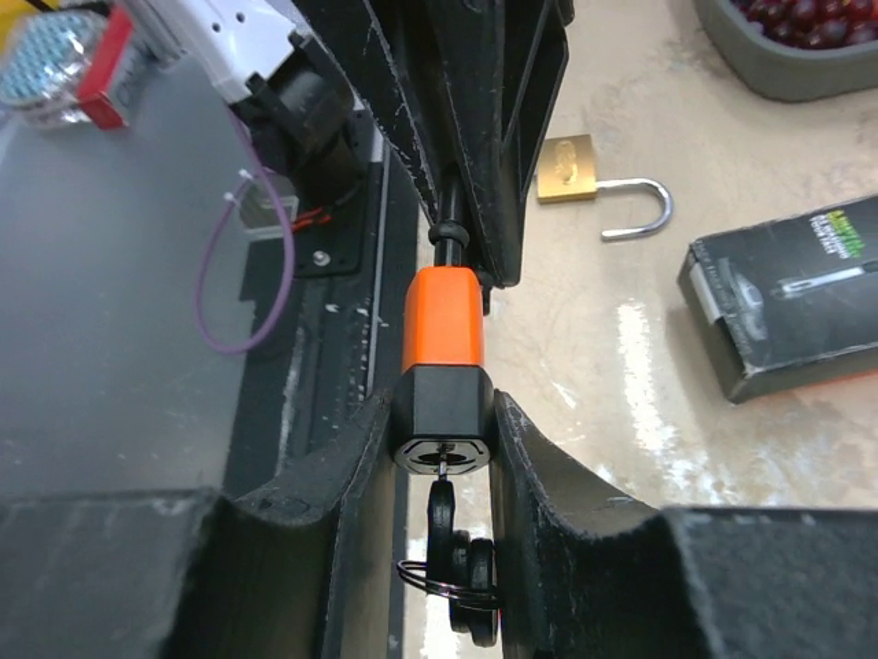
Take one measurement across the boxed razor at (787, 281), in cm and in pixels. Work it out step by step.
Actual span ~ 10.3 cm
Endpoints: (773, 221), (811, 382)
Span in the image = sqrt((811 - 773)**2 + (382 - 221)**2) = 165 px
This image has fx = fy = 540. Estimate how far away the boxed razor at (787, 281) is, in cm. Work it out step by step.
Depth = focal length * actual span / span in the image = 540 * 10.3 / 165 = 33.7 cm
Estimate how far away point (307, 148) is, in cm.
41.9
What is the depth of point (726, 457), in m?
0.36
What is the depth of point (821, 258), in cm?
32.7
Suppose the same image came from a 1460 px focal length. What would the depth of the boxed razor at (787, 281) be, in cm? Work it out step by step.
Depth = focal length * actual span / span in the image = 1460 * 10.3 / 165 = 91.1 cm
